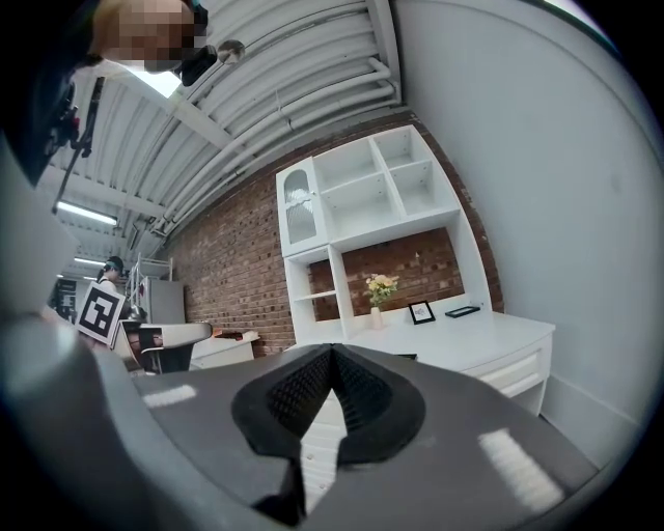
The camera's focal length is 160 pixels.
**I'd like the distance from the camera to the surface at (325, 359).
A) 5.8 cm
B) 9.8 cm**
B

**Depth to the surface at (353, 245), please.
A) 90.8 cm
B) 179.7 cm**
A

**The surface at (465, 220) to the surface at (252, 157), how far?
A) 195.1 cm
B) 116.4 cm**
A

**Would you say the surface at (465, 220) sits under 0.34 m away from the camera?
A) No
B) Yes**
A

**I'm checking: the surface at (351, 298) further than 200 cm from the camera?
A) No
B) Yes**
A

